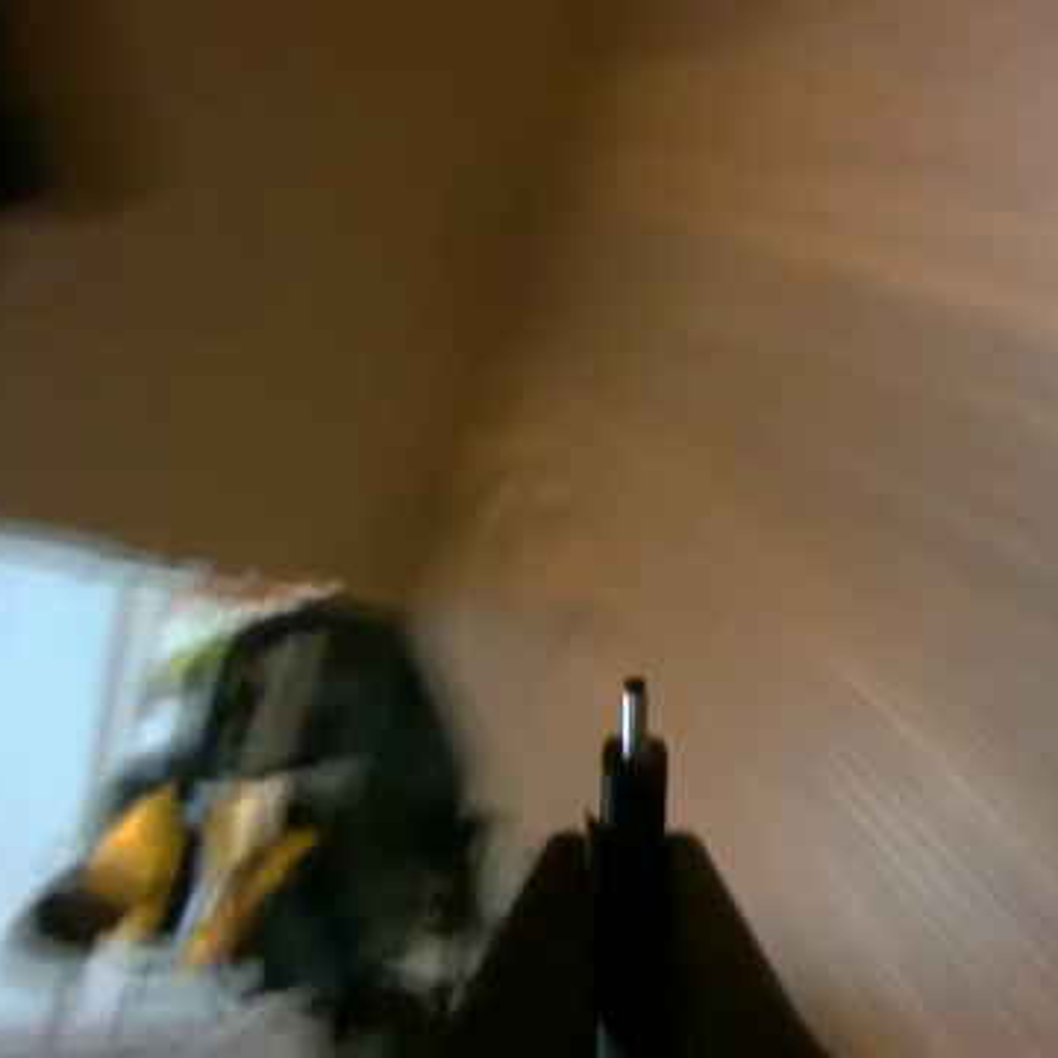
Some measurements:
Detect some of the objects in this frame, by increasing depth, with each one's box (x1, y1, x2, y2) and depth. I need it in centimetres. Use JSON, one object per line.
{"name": "yellow object", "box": [185, 829, 320, 970], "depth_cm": 223.5}
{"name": "yellow object", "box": [85, 785, 188, 943], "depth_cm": 226.0}

